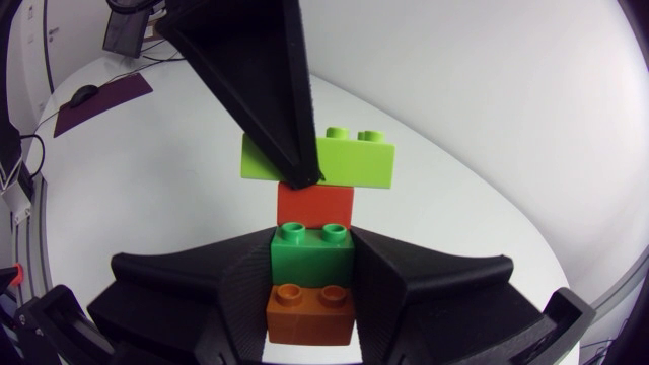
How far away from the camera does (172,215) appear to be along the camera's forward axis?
0.27m

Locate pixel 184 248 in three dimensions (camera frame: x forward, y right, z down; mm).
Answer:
(245, -165, 98)

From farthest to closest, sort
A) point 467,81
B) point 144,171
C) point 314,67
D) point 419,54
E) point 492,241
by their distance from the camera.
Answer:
point 314,67, point 419,54, point 467,81, point 492,241, point 144,171

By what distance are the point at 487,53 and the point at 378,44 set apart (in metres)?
0.32

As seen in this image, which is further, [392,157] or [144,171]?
[144,171]

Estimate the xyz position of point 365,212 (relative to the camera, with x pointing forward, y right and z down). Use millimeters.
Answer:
(357, 79, 66)

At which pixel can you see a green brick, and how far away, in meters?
(311,249), 0.083 meters

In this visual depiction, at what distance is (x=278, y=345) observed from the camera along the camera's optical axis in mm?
189

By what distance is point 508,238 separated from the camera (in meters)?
0.37

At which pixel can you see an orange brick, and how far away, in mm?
[310,313], 70 mm

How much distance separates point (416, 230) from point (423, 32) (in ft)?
1.66

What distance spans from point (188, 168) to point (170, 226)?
11.5 cm

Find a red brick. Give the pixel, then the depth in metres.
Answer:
[316,206], 0.095 metres

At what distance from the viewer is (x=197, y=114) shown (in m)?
0.47

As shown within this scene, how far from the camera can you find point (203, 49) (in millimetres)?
65

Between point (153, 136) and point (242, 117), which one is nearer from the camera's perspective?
point (242, 117)

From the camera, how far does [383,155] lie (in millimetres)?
90

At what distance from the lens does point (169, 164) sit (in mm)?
339

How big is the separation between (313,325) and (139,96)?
0.70 metres

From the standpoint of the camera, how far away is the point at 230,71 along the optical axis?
0.07 m
